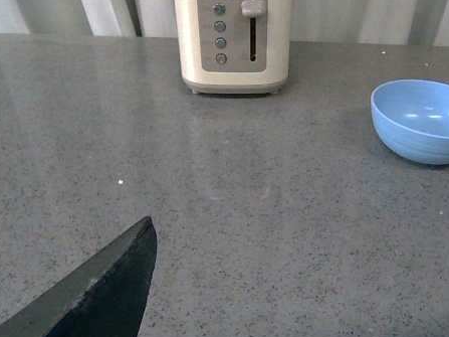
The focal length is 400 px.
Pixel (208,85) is 1 in above the tabletop.
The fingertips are 7 in off the tabletop.
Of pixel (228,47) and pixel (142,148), pixel (228,47) is higher.
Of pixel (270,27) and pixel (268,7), pixel (268,7) is higher.
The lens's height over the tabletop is 10 in.
